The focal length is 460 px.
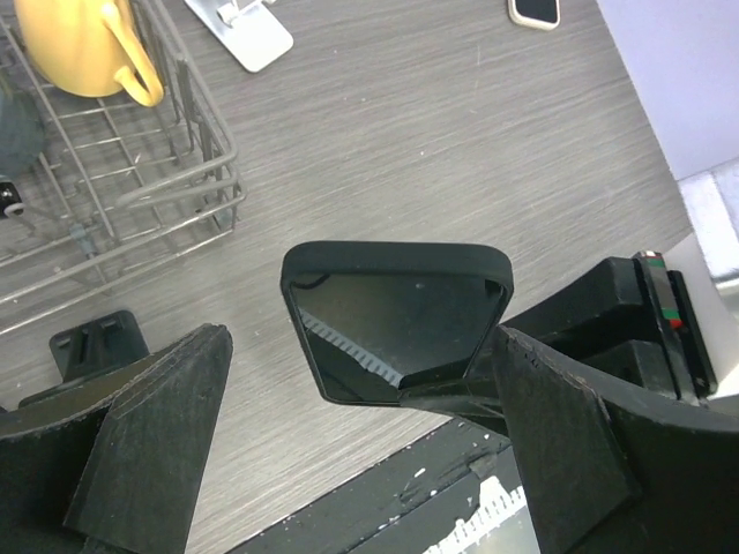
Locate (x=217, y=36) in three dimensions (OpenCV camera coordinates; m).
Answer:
(-0.159, -0.254, 0.468)

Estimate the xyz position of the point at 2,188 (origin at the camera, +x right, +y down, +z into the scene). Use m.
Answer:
(-0.289, -0.071, 0.352)

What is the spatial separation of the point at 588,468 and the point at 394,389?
0.494 ft

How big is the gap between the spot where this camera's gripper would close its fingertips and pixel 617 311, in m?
0.100

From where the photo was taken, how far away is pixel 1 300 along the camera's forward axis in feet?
1.202

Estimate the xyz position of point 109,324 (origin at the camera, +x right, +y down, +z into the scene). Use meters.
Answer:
(-0.225, 0.039, 0.388)

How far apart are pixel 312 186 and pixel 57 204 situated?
0.238 metres

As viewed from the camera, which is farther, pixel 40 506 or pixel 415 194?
pixel 415 194

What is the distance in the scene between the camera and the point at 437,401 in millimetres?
221

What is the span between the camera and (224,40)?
469 mm

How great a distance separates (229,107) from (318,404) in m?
0.320

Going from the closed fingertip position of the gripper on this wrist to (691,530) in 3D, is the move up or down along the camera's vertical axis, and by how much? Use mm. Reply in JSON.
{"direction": "down", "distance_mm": 17}

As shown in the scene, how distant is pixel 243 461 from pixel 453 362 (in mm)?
311

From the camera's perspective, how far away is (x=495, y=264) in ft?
0.441

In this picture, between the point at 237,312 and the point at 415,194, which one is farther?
the point at 415,194

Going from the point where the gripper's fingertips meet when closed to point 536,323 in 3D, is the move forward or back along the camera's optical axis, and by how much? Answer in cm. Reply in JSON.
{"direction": "forward", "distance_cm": 5.5}

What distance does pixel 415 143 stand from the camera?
1.745 feet

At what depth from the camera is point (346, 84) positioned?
0.515 meters

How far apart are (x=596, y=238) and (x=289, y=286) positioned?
560 mm

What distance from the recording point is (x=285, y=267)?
13.7 centimetres

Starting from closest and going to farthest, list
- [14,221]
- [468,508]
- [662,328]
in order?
[662,328], [14,221], [468,508]

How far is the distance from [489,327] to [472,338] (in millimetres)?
11

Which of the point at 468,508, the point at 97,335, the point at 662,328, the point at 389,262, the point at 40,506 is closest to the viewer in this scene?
the point at 40,506

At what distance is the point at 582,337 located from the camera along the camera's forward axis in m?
0.190

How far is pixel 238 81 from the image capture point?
1.565ft

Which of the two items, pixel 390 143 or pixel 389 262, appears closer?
pixel 389 262

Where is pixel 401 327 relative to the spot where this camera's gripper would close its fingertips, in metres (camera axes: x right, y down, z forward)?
(0.015, -0.001, 0.017)
